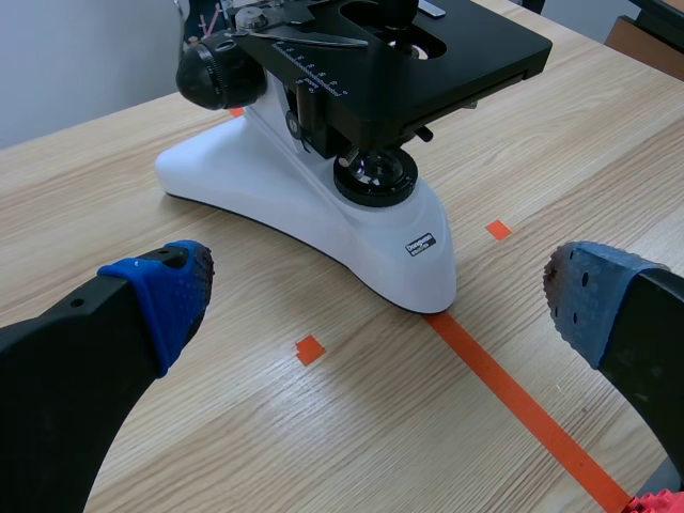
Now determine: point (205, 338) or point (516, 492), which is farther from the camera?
point (205, 338)
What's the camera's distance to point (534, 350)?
approximately 33.1 centimetres
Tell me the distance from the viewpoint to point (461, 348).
approximately 32.9 centimetres
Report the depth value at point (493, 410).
approximately 30.1 centimetres
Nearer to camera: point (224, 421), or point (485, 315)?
point (224, 421)
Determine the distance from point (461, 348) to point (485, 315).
approximately 4.0 centimetres
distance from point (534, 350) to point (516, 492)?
approximately 10.8 centimetres
